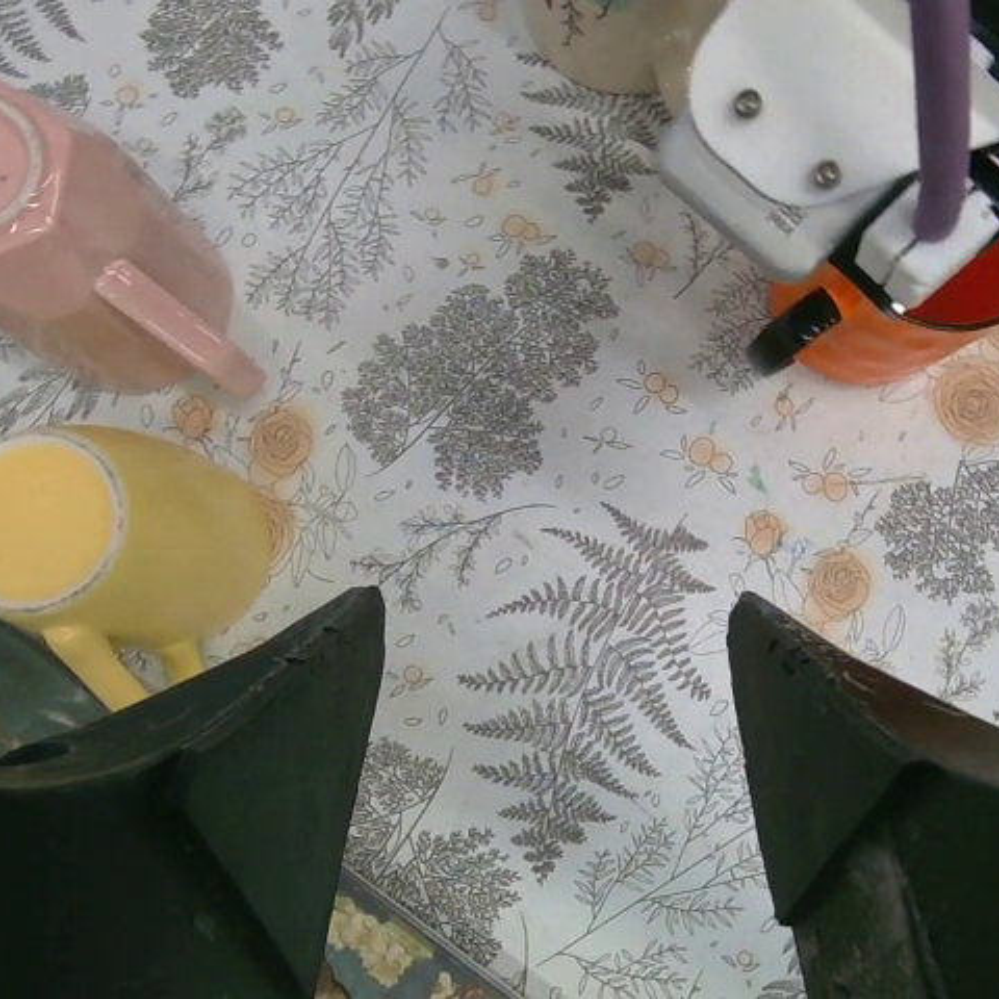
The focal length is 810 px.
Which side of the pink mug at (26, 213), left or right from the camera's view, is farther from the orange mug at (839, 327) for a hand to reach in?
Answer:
left
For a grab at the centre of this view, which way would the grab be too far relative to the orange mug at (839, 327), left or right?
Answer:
left
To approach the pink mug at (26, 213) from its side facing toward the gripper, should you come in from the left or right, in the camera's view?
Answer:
right
